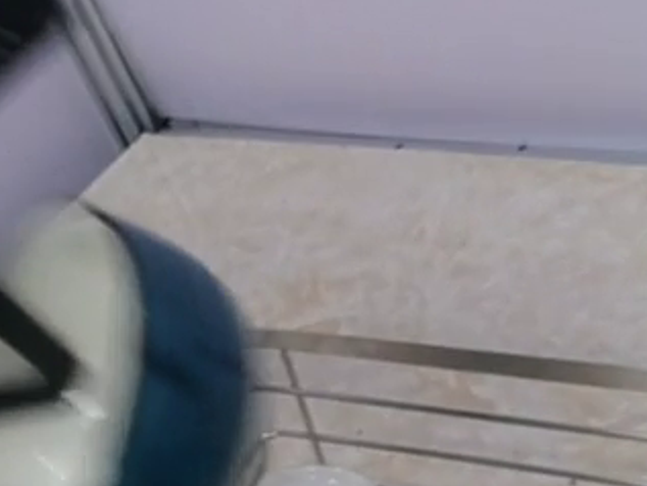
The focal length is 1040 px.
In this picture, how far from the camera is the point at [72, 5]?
0.930 m
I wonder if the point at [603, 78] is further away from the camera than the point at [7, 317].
yep
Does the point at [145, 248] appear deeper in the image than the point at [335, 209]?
nope
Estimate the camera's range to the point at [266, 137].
0.894 m
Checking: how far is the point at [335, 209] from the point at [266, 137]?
0.169 m
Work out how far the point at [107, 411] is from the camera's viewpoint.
0.237 m
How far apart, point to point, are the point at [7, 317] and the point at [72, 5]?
0.689 m
